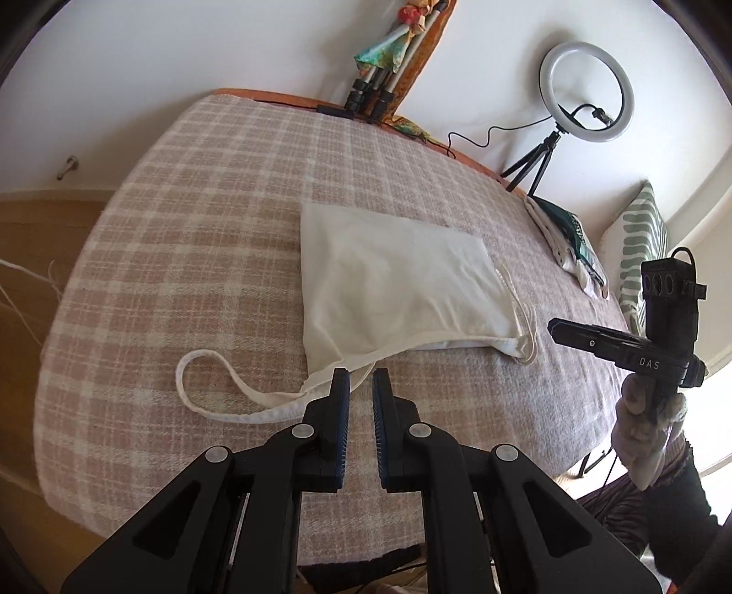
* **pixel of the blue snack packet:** No blue snack packet in this image.
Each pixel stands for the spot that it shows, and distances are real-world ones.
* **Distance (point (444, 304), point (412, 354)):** 48 millimeters.
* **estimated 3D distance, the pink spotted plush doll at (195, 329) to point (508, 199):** No pink spotted plush doll in view.
